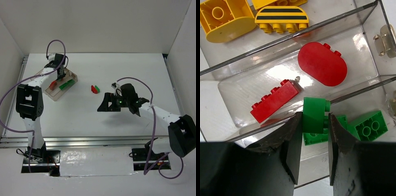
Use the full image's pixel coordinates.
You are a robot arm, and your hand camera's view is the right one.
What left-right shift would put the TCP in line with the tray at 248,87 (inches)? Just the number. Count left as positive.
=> +3.9
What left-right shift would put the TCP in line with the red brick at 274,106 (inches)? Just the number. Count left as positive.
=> +2.0
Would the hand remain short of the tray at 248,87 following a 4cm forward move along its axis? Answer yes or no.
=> Yes
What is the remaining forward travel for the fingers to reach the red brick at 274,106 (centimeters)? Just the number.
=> 3.6
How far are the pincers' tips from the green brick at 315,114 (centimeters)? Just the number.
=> 0.8
